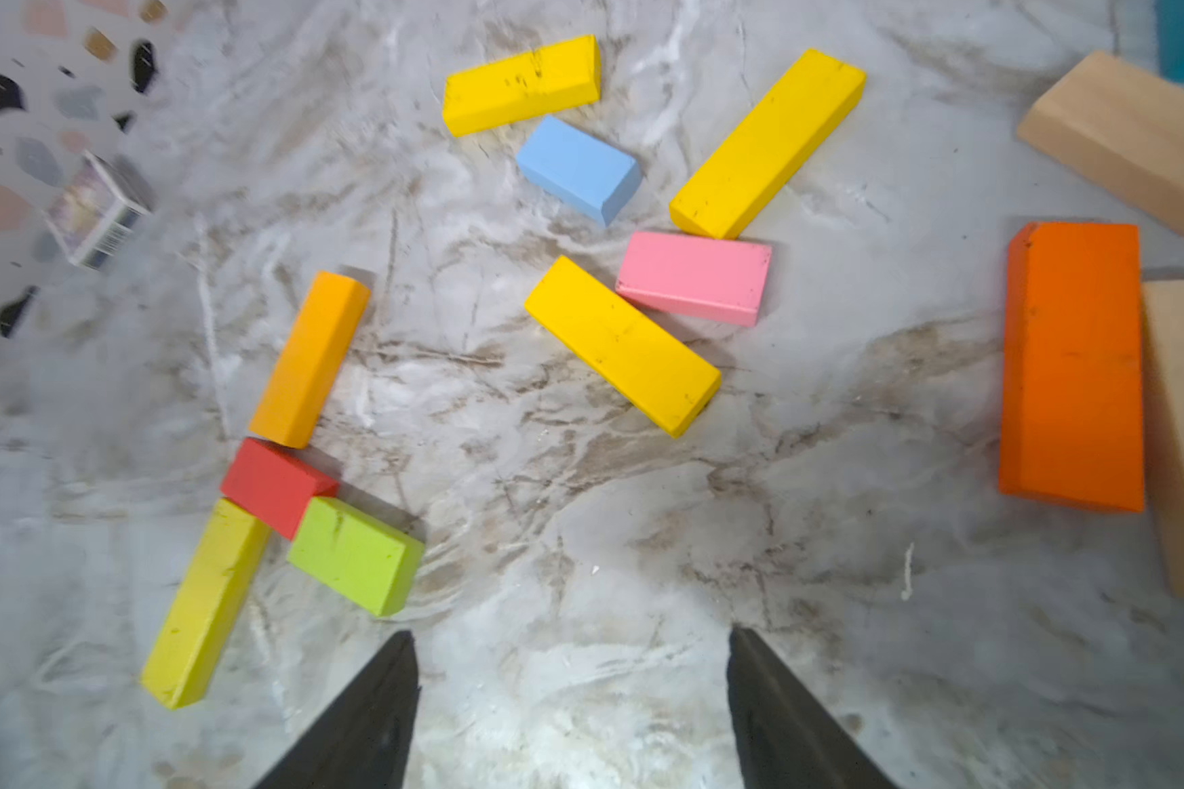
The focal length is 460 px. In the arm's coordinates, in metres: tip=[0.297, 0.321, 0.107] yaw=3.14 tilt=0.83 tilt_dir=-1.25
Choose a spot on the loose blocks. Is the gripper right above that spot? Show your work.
Loose blocks: pixel (623, 345)
Going straight down, the gripper lands at: (653, 609)
Offset right in the image ≈ -0.005 m
Offset up in the image ≈ 0.097 m
Image right, in the arm's axes = (cos(yaw), sin(yaw)) = (cos(3.14), sin(3.14)) = (-1.000, 0.002)
Image up, in the arm's axes = (-sin(yaw), cos(yaw)) = (-0.002, -1.000)
Move = offset right × image right + offset up × image up = -0.005 × (-1.000, 0.002) + 0.097 × (-0.002, -1.000) = (0.005, -0.097) m
Target = tip + move = (0.297, 0.321) + (0.005, -0.097) = (0.302, 0.224) m
Distance to move = √(0.005² + (-0.097)²) = 0.097 m
Lined up (within 0.02 m)? 0.097 ≥ 0.02, so no
